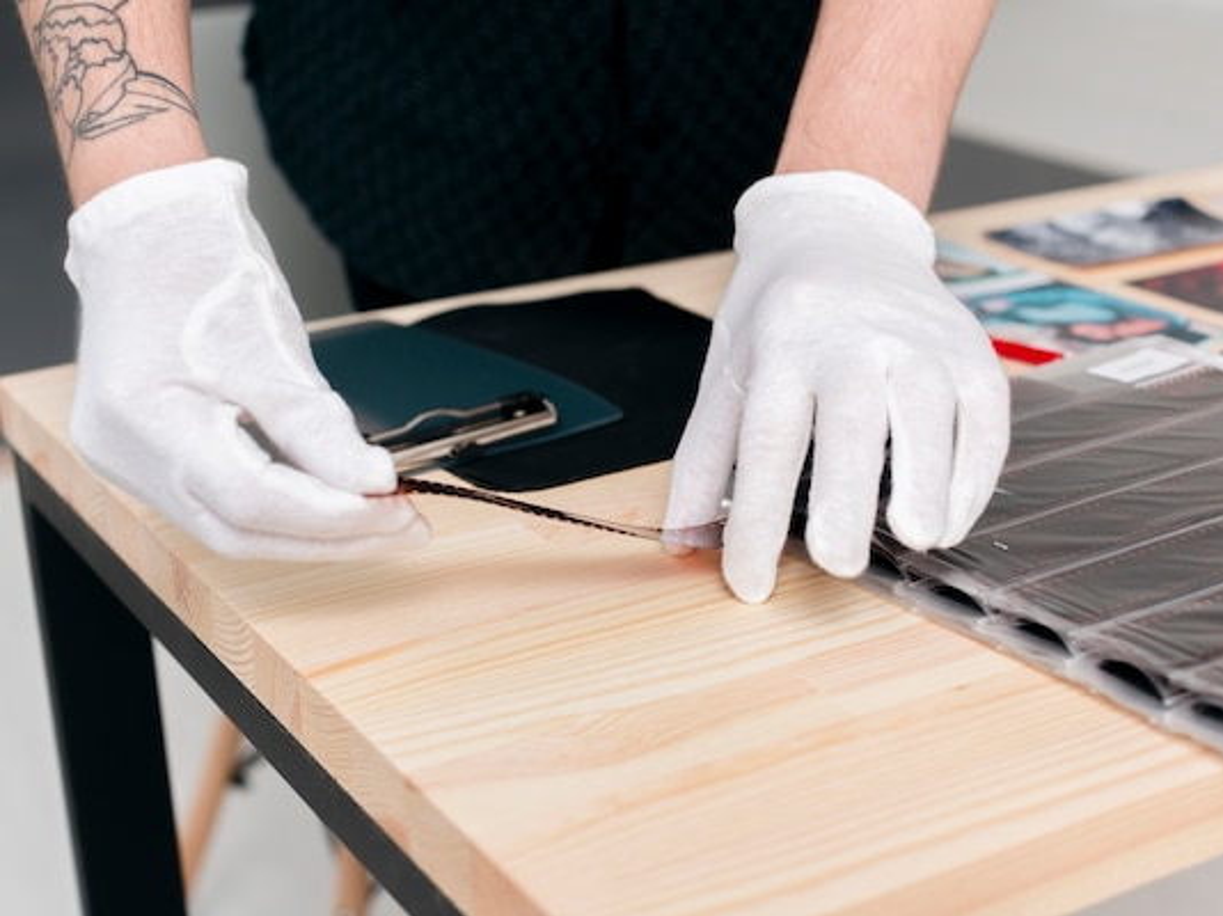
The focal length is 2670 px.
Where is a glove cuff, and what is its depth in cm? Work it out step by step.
Position in the image: (832, 211)
Opposite edges: (738, 202), (928, 223)
Apparent size = sqrt((928 - 738)**2 + (223 - 202)**2) = 191 px
Actual size ~ 8.5 cm
Distance from the camera = focal length * actual size / apparent size = 2670 * 8.5 / 191 = 118.8 cm
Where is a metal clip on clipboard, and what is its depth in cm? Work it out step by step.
Position in the image: (463, 431)
Opposite edges: (372, 443), (555, 408)
Apparent size = sqrt((555 - 372)**2 + (443 - 408)**2) = 186 px
Actual size ~ 8.5 cm
Distance from the camera = focal length * actual size / apparent size = 2670 * 8.5 / 186 = 122.0 cm
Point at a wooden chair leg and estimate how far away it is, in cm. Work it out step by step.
Position in the image: (207, 798)
Opposite edges: (186, 889), (230, 722)
Apparent size = sqrt((230 - 186)**2 + (889 - 722)**2) = 173 px
Actual size ~ 11.9 cm
Distance from the camera = focal length * actual size / apparent size = 2670 * 11.9 / 173 = 183.7 cm
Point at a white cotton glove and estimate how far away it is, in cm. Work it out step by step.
Position in the image: (837, 383)
Opposite edges: (827, 571), (850, 172)
Apparent size = sqrt((850 - 827)**2 + (571 - 172)**2) = 400 px
Actual size ~ 15.9 cm
Distance from the camera = focal length * actual size / apparent size = 2670 * 15.9 / 400 = 106.1 cm
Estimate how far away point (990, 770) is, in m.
0.960
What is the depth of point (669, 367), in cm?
131.6
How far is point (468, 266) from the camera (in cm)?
164.1
